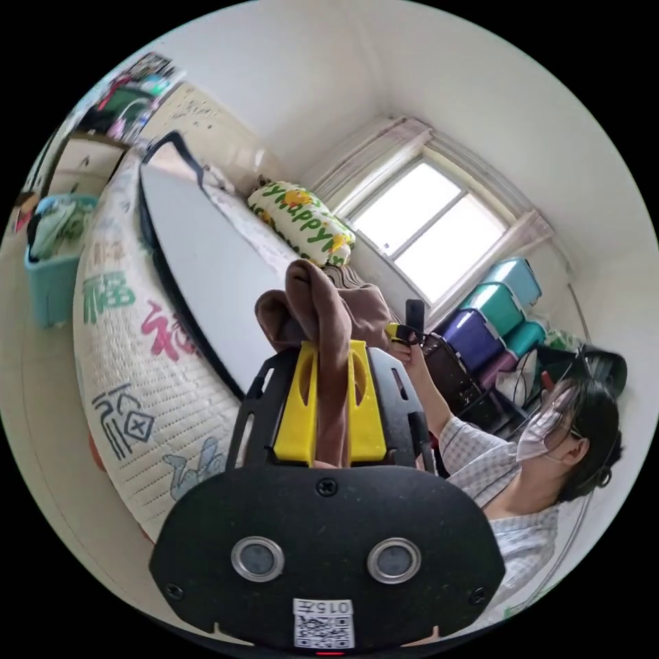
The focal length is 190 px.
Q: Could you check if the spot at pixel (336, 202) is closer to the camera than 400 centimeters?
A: Yes.
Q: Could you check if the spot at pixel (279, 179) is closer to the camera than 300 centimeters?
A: Yes.
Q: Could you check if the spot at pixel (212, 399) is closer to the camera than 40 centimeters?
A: Yes.
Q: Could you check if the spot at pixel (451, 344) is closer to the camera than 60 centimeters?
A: No.
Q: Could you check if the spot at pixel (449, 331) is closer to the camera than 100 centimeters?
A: No.
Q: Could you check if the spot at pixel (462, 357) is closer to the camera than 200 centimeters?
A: Yes.
